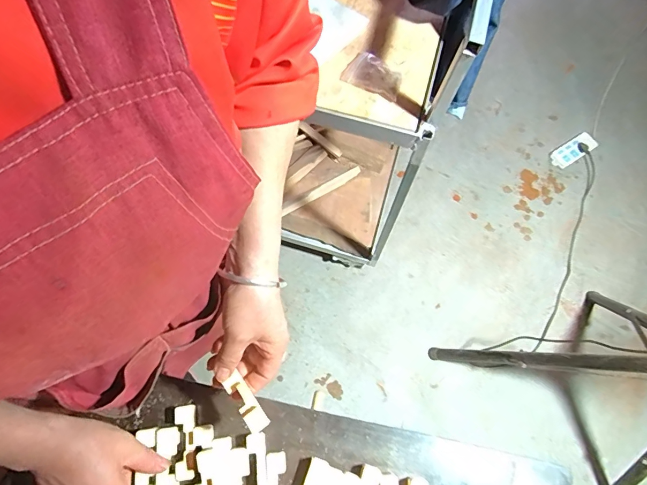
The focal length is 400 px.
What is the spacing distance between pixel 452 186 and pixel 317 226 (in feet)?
1.858

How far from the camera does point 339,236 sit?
1248 millimetres

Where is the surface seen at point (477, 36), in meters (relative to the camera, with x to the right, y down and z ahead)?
(0.187, -0.251, 0.484)

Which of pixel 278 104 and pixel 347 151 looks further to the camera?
pixel 347 151

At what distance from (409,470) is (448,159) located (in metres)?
1.244

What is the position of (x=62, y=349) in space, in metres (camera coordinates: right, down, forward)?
(-0.145, 0.060, 0.222)

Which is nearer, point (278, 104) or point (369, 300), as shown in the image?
point (278, 104)

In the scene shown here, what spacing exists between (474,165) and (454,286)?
1.600ft

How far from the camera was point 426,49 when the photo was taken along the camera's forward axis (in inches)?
27.90

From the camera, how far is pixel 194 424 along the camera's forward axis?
0.469 metres

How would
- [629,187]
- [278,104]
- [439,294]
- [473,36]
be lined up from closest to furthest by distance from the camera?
[278,104] → [473,36] → [439,294] → [629,187]

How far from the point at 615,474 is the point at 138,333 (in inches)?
57.75

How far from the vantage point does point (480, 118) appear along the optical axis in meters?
1.581

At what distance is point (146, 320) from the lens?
0.248 m

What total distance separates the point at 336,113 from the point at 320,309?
2.629ft

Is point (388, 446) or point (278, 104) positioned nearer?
point (278, 104)

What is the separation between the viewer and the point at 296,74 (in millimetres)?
346

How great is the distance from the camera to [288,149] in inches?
15.45

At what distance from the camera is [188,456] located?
455 mm

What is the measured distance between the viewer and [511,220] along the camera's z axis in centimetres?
143.6

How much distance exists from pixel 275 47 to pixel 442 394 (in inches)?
46.73

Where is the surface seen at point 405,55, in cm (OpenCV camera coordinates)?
(14.3, -32.5, 69.2)

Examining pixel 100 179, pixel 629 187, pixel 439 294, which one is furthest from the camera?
pixel 629 187
